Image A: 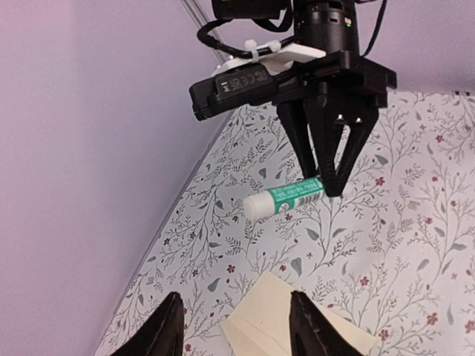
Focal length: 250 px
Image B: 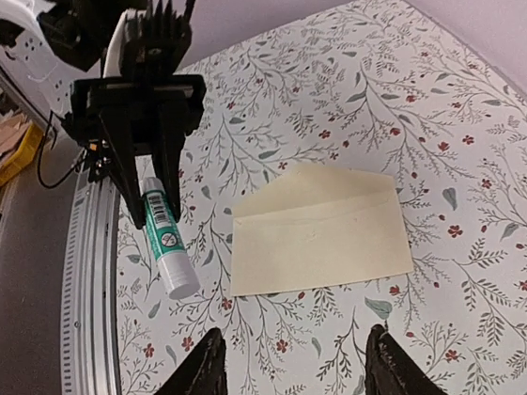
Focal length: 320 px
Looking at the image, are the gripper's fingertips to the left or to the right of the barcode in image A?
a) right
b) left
b
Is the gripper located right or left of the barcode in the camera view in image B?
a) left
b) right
b
